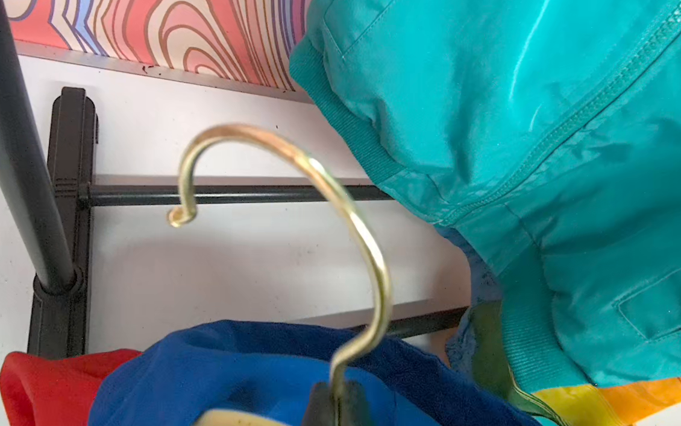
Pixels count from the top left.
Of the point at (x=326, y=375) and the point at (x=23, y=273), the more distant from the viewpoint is the point at (x=23, y=273).
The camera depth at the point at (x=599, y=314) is 9.0 inches.
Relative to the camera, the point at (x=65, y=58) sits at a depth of 18.1 inches.
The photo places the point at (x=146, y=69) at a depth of 19.9 inches.
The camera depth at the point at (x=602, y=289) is 9.0 inches.
